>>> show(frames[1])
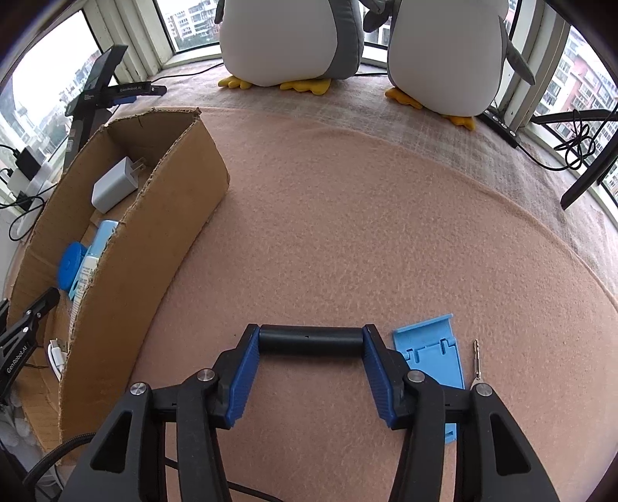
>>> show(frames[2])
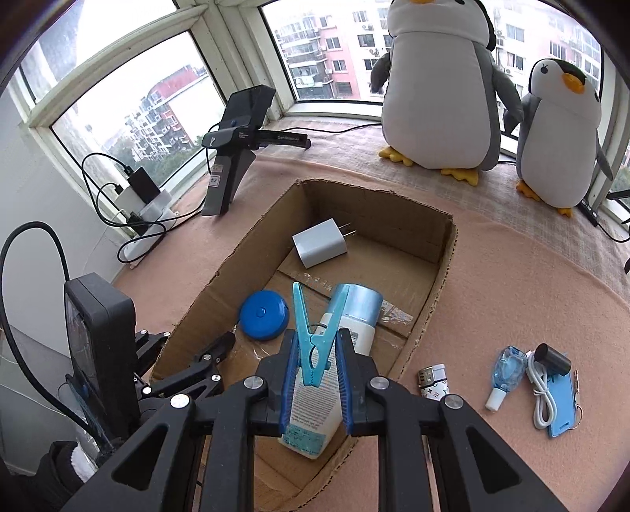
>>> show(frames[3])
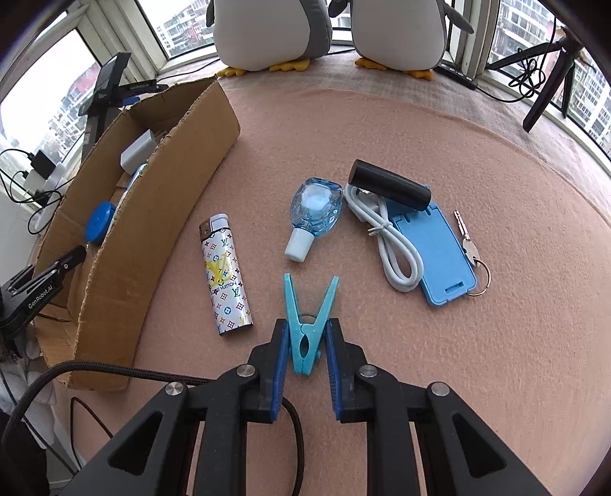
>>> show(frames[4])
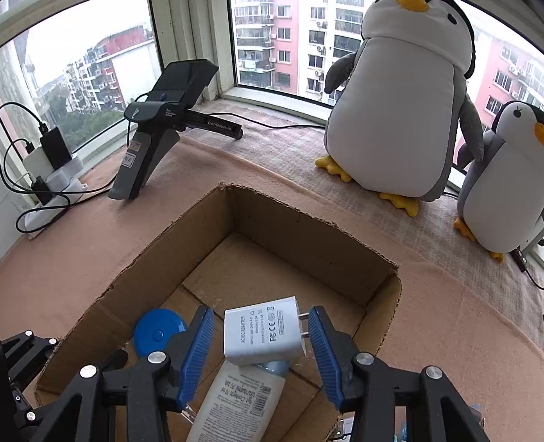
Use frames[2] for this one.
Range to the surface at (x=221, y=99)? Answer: 44.5 centimeters.
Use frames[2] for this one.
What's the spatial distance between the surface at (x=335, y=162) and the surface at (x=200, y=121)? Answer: 36.3 centimeters.
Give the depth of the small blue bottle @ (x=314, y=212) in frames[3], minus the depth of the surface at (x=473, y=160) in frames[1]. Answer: -3.1 centimeters.
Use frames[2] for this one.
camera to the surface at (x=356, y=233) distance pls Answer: 25.8 centimeters.
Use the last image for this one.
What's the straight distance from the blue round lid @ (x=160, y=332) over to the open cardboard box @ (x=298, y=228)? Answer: 14.2 centimeters.
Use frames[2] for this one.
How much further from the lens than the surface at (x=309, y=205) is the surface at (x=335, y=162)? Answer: 8.6 centimeters.
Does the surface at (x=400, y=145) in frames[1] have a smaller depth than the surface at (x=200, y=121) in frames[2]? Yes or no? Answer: Yes.
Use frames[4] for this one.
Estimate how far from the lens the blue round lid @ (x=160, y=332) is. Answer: 16.5 centimeters.
